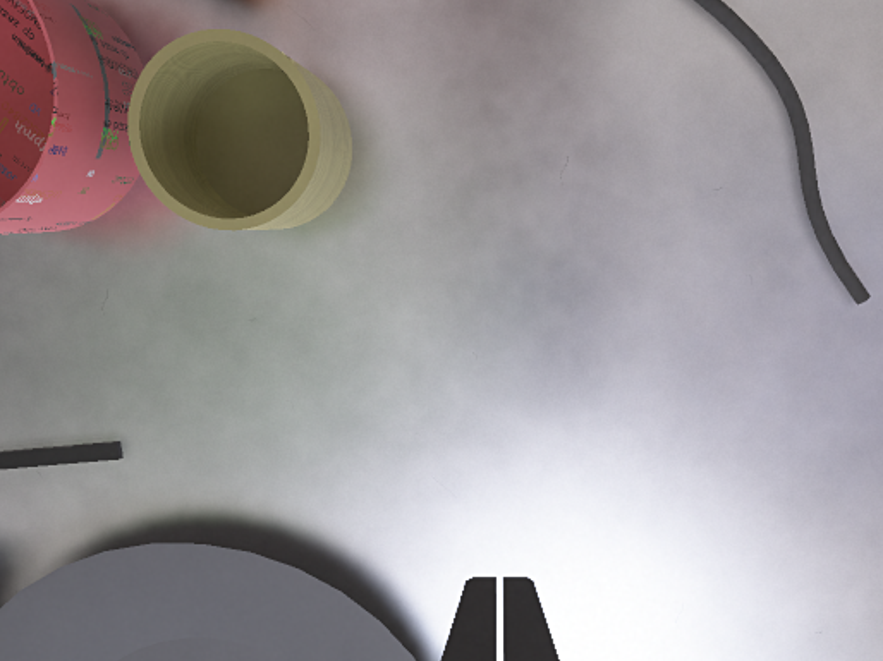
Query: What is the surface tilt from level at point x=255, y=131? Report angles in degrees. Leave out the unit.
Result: 0
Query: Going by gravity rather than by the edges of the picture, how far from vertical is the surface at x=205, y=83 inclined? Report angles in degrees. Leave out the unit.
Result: 0
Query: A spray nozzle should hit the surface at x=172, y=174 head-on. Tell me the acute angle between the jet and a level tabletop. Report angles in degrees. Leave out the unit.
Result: 0
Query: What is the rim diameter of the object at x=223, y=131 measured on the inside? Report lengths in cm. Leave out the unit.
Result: 6.4
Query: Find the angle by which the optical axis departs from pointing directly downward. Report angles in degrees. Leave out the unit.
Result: 10
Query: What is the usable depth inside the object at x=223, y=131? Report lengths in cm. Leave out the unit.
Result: 5.3
